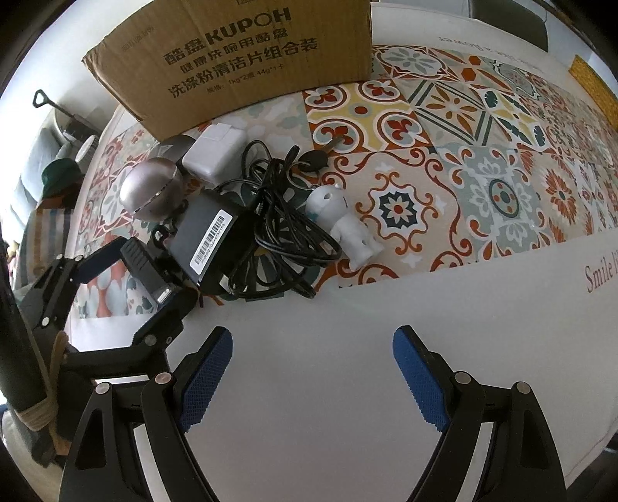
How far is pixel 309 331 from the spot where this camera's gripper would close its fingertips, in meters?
0.004

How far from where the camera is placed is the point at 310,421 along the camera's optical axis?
11.9 centimetres

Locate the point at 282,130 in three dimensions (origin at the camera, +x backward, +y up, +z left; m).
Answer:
(-0.170, 0.110, 0.024)

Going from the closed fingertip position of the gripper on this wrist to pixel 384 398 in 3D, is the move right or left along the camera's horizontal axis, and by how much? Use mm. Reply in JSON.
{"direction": "right", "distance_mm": 39}

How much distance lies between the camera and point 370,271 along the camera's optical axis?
13.4 centimetres

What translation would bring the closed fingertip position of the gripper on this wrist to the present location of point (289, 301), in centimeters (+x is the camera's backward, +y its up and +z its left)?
(-0.8, 1.6, 1.5)

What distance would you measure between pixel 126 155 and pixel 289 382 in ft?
1.075

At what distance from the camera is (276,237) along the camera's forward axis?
0.388ft

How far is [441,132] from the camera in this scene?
0.148 m

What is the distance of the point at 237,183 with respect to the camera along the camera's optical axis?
163mm

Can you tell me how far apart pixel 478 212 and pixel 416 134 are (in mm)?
75

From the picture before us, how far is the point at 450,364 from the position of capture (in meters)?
0.113

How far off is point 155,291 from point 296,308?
89 millimetres

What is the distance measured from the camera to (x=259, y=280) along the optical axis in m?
0.142

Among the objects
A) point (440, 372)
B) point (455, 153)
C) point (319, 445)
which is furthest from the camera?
point (455, 153)

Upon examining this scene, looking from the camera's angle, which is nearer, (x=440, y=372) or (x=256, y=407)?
(x=440, y=372)

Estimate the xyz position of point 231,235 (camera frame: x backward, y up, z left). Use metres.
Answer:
(-0.119, 0.016, 0.043)

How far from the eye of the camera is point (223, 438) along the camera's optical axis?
0.402ft

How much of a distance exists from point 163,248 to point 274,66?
0.169m

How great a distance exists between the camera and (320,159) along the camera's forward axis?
0.152 m

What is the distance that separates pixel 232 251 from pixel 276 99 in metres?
0.159

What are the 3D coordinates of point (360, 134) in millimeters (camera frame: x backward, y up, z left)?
(-157, 99, -36)

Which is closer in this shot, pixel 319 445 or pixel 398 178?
pixel 319 445

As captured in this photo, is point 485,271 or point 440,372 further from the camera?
point 485,271

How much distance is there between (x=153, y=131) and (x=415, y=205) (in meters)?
0.245

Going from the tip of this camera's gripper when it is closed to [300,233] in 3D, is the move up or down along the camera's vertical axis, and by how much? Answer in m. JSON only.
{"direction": "up", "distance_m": 0.052}

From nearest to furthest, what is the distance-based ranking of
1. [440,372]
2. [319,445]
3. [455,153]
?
[440,372], [319,445], [455,153]
